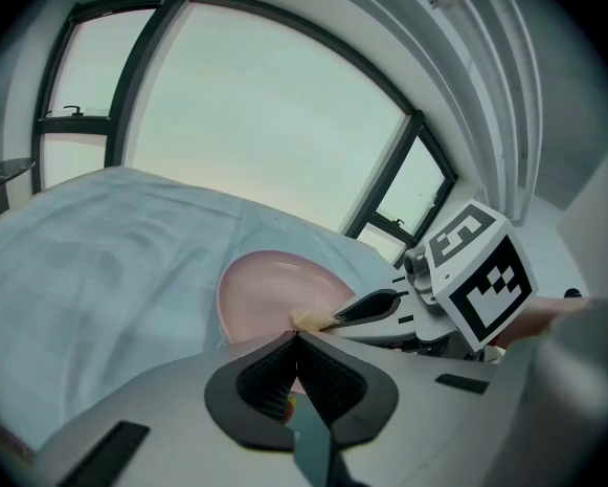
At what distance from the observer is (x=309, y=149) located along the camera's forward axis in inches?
34.92

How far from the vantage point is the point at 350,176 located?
1.050 meters

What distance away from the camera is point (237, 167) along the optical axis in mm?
819

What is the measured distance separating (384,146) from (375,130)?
0.456 feet

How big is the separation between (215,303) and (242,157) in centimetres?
87.6

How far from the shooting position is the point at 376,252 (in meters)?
0.840

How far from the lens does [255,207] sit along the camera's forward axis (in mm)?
584

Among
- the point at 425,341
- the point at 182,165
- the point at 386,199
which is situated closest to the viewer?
the point at 425,341

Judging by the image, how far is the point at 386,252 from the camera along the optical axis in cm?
157.5

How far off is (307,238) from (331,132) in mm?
757

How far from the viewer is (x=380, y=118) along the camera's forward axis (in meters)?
0.883

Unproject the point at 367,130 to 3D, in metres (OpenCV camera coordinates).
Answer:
(0.435, -0.766, 0.909)

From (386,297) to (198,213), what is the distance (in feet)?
1.433

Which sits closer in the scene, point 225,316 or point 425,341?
point 425,341

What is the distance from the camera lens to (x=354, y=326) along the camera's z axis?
14.3cm

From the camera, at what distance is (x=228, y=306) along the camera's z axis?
175mm

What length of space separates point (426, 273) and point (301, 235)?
0.445 meters

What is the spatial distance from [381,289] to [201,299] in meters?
0.224

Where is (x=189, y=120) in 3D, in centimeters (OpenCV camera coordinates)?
(-59.8, -67.0, 60.7)

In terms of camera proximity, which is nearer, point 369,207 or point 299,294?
point 299,294

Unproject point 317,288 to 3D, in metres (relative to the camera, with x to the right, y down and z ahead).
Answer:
(0.028, 0.091, 0.311)

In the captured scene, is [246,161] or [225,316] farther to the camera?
[246,161]

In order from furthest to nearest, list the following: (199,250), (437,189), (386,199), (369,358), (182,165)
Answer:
(437,189) > (386,199) > (182,165) > (199,250) > (369,358)
